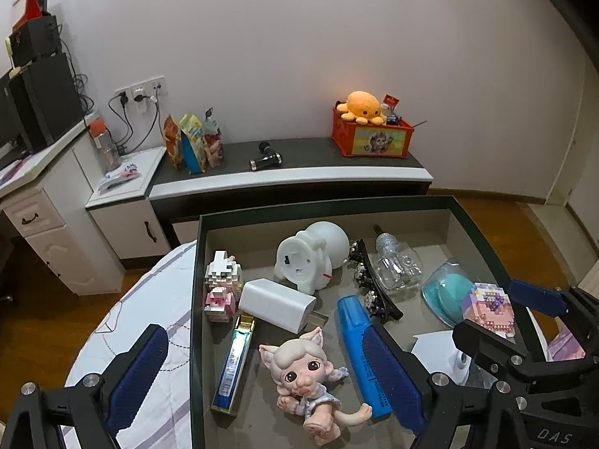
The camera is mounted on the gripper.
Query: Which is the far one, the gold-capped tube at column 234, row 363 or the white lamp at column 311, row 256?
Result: white lamp
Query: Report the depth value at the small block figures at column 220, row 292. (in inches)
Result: 7.2
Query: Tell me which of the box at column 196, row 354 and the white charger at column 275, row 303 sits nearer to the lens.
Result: box
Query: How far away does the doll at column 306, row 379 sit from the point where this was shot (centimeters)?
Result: 13.9
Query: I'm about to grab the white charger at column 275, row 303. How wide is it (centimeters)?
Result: 2.9
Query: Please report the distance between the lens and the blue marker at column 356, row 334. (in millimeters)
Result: 180
